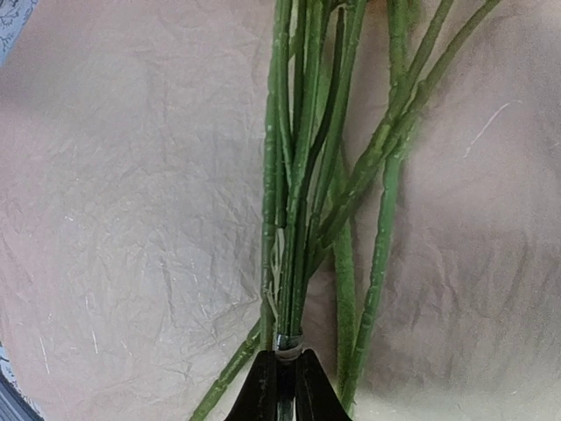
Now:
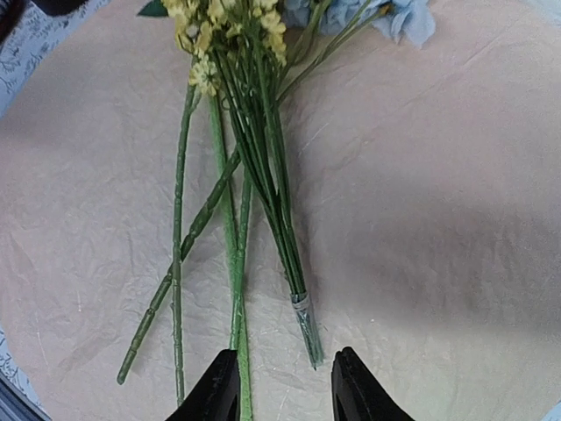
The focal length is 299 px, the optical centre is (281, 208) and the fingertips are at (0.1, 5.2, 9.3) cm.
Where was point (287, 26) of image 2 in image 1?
out of view
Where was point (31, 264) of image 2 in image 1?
[29, 280]
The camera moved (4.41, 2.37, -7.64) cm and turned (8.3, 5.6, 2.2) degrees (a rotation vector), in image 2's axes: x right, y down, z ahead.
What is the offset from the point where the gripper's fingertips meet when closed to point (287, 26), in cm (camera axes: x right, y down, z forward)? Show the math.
In image 1: out of view, so can't triangulate
Depth by eye ≈ 18.3 cm
Right of the camera ≈ 0.4 cm
Down from the camera ≈ -12.8 cm
From the fingertips = (right, down, depth) - fingertips = (0.4, -12.8, 18.3) - (0.1, 5.2, 9.3) = (0.3, -18.0, 9.0) cm
Would closing now pinch that exact spot? no
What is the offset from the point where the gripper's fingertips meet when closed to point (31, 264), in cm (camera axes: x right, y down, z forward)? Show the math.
In image 1: (29, 280)
Lens distortion: too large to triangulate
Depth by eye ≈ 19.5 cm
Right of the camera ≈ -22.0 cm
Down from the camera ≈ 4.9 cm
From the fingertips = (right, down, depth) - fingertips = (-22.0, 4.9, 19.5) - (0.1, 5.2, 9.3) = (-22.1, -0.3, 10.2) cm
Would closing now pinch that exact spot? no
